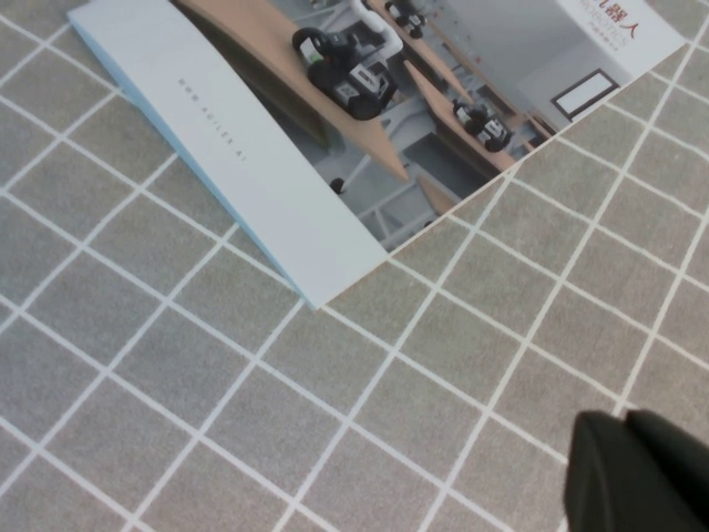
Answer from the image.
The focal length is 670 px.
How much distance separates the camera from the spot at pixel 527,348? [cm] 31.0 centimetres
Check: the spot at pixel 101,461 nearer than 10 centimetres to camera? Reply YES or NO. NO
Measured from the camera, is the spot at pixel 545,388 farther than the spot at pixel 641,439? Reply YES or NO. YES
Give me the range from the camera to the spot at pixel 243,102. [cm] 34.1 centimetres
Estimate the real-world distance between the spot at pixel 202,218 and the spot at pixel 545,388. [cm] 17.6 centimetres
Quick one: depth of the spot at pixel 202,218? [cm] 31.8 centimetres
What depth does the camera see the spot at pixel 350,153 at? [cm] 33.9 centimetres
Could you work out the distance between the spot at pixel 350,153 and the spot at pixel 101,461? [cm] 18.2 centimetres
